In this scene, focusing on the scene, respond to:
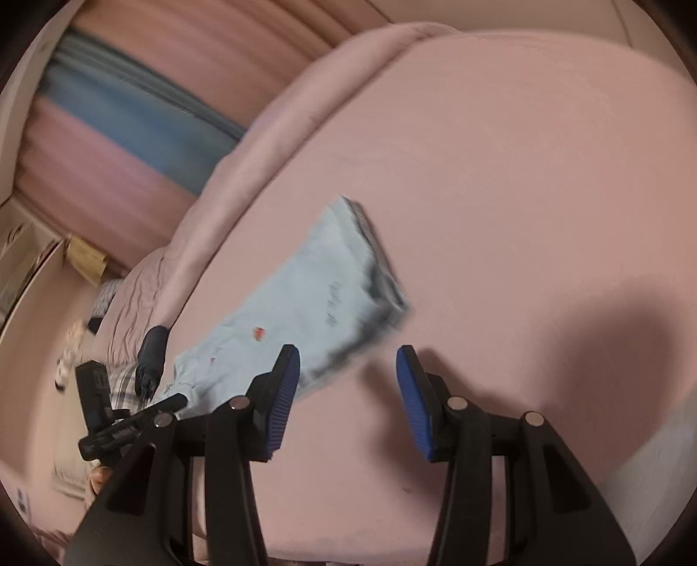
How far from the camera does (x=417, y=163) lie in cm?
26.0

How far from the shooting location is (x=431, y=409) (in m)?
0.073

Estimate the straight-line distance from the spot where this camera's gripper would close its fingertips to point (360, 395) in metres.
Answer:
0.078

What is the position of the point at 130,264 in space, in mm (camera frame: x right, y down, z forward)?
(-1611, -145, 1487)

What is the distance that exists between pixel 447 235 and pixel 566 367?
13.0 cm

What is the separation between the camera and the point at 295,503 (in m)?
0.177

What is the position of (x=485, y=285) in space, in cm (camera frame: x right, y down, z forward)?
(8.8, 0.1, 15.7)

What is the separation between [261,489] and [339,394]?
6.02 inches

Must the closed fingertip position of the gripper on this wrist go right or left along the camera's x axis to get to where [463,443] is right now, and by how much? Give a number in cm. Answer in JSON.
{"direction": "right", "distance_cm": 2.9}

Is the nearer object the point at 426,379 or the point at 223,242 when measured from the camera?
the point at 426,379

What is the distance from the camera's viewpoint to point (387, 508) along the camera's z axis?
0.428 feet

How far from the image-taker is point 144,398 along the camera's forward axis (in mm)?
741

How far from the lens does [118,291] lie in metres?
1.211

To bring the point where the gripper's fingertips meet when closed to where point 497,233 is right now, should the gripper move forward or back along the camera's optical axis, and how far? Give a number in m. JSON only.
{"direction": "forward", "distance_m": 0.035}

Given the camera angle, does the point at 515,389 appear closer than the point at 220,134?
Yes

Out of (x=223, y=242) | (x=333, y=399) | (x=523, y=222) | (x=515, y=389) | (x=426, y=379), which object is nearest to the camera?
(x=426, y=379)

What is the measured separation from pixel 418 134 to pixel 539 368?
289 mm

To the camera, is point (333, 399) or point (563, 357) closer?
point (563, 357)

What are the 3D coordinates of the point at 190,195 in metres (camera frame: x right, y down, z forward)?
(-0.982, -0.551, 1.388)

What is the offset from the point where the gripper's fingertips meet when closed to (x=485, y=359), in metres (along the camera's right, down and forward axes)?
(0.079, 0.008, 0.010)

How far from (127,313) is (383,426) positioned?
1.537m

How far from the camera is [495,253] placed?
16.0 cm

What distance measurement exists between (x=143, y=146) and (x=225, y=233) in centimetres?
114.9

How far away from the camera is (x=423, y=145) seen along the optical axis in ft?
0.881

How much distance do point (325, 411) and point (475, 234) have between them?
0.183 meters

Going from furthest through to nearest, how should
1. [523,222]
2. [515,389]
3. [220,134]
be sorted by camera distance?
[220,134]
[523,222]
[515,389]

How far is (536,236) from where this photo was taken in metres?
0.142
